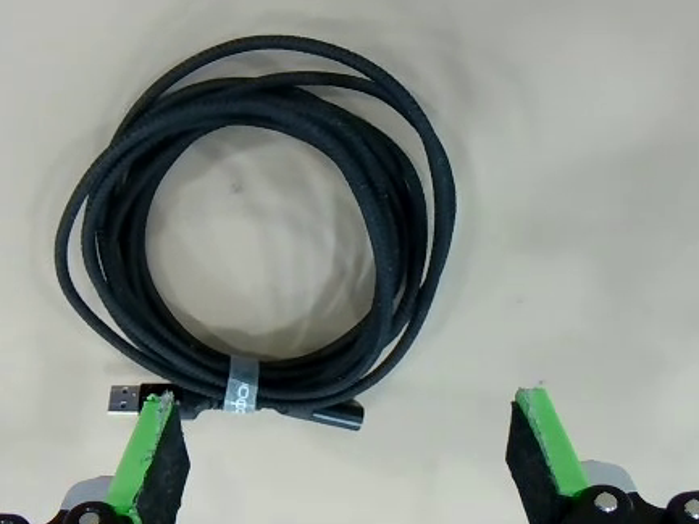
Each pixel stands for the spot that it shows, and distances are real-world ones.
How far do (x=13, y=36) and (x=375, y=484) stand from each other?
0.766ft

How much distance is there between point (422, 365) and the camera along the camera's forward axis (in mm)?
231

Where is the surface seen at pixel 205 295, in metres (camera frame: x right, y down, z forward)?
(-0.052, 0.012, 0.208)

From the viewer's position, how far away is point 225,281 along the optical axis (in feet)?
0.68

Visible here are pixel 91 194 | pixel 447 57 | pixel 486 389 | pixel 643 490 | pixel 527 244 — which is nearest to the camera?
pixel 91 194

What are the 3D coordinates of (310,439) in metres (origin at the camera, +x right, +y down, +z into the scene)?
(-0.016, 0.075, 0.238)

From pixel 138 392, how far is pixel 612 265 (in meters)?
0.20

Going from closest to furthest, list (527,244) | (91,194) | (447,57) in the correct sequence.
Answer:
1. (91,194)
2. (447,57)
3. (527,244)

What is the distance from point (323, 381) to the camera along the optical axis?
0.675 ft

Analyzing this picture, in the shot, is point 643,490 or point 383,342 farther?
point 643,490

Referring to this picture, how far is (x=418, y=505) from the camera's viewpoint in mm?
261

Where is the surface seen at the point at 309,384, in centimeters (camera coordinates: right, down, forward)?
(-1.4, 4.4, 20.7)

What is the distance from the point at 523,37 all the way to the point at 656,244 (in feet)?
0.35

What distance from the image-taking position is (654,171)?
215 mm

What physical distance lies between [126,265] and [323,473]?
4.92 inches

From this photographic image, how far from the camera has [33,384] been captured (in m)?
0.21

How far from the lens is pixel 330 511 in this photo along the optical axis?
0.26 meters

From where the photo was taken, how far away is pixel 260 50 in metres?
0.18

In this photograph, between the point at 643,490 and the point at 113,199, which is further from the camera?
the point at 643,490

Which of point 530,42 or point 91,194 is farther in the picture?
point 530,42

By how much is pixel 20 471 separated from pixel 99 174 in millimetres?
160

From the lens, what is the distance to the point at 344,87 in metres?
0.18

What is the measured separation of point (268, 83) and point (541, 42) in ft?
0.32
